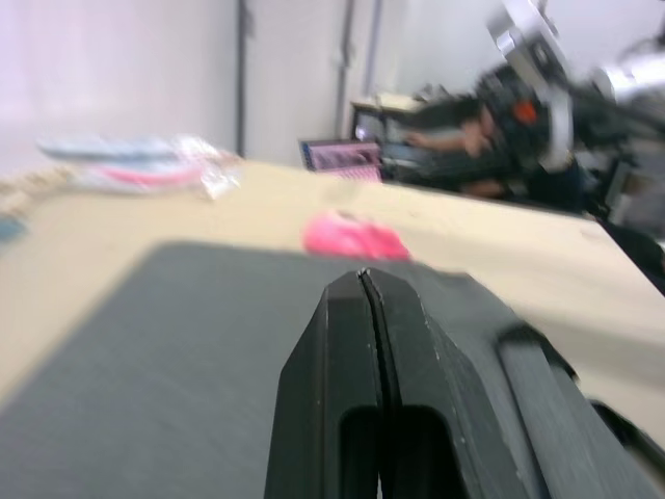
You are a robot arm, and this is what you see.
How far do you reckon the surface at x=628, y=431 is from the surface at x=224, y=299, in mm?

271

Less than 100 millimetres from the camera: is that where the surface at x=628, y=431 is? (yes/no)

no

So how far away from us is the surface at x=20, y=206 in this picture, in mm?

453

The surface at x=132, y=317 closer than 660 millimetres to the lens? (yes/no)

yes

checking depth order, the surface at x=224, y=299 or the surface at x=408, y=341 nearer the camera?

surface at x=408, y=341

